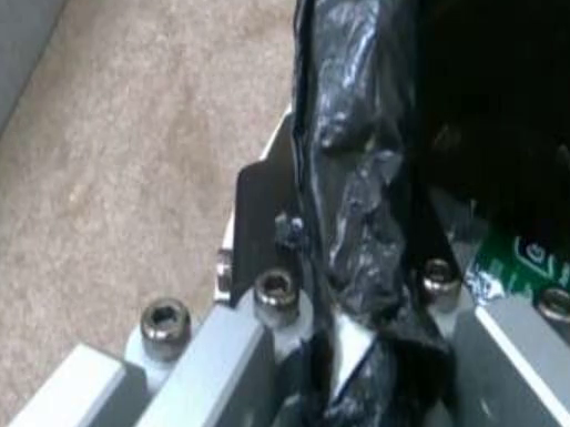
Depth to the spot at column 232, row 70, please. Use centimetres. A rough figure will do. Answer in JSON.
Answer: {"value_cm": 55}
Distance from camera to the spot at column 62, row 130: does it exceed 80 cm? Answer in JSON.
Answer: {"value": false}
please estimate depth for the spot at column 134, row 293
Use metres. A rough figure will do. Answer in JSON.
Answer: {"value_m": 0.47}
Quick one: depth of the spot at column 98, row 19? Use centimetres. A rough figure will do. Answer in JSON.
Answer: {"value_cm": 59}
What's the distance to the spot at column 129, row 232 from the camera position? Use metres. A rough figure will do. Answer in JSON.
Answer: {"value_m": 0.49}
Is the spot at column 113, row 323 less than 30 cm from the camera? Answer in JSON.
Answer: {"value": false}
